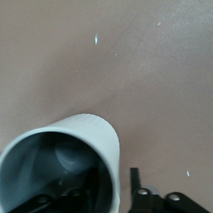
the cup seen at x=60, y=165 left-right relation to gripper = left
